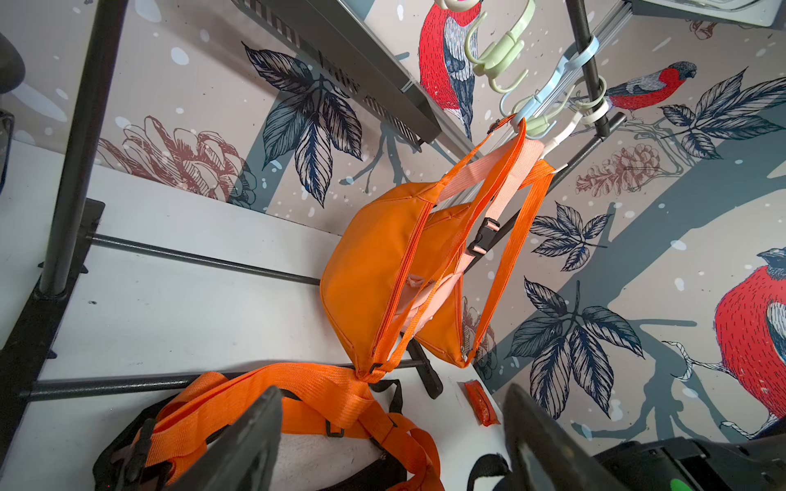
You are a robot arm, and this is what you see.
<question>Forward distance along the tool axis, fingertips to the bag at (x=391, y=287)?</question>
<answer>29.7 cm</answer>
